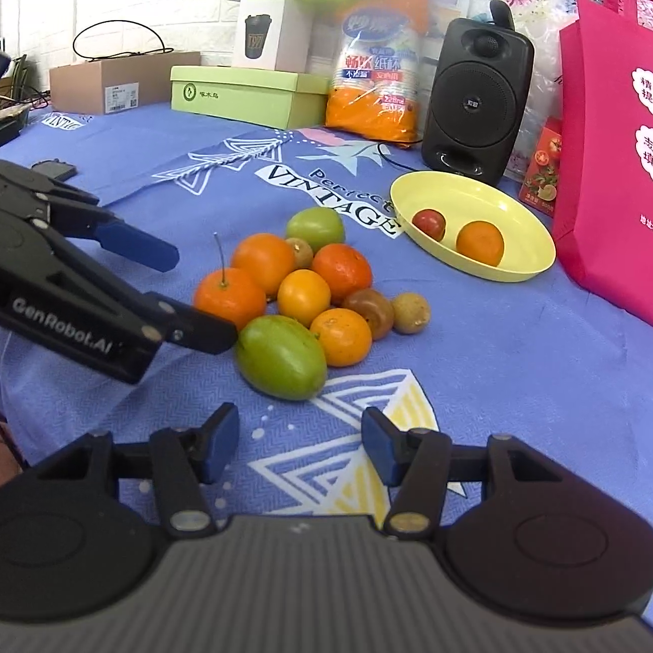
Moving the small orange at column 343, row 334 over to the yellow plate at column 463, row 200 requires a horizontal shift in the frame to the right.
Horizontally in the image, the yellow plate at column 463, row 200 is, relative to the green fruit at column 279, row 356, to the right.
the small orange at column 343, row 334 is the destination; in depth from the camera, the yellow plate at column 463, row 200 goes closer
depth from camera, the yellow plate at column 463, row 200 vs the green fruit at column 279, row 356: farther
